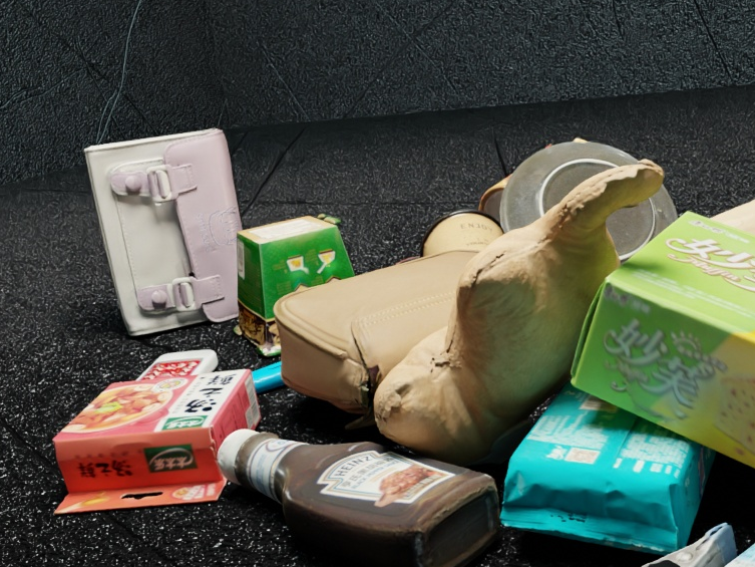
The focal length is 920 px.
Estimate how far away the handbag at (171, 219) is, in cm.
97.2
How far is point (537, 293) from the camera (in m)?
0.509
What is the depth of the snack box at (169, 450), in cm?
64.3
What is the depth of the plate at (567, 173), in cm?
88.0
